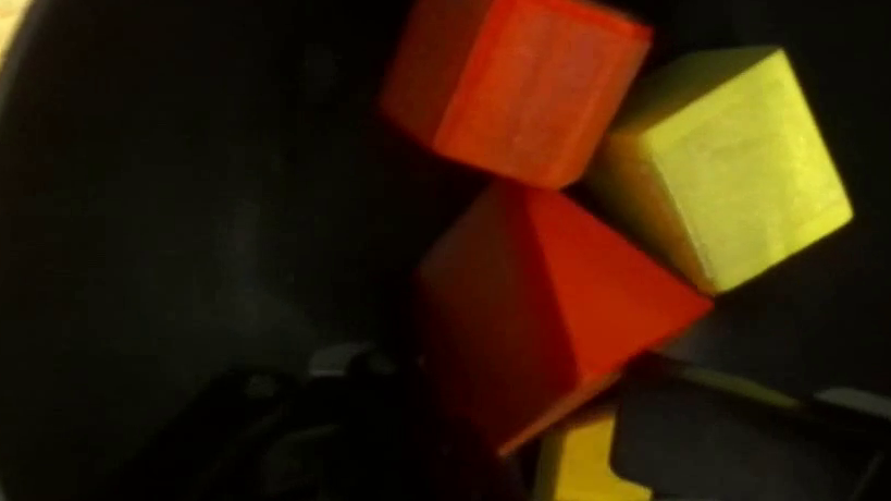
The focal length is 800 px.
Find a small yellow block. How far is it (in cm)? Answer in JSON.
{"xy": [712, 175], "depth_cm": 13.1}
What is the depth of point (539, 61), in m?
0.120
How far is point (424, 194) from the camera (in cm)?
16.3
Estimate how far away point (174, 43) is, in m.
0.119
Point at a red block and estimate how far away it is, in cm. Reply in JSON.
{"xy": [519, 56], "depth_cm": 11.9}
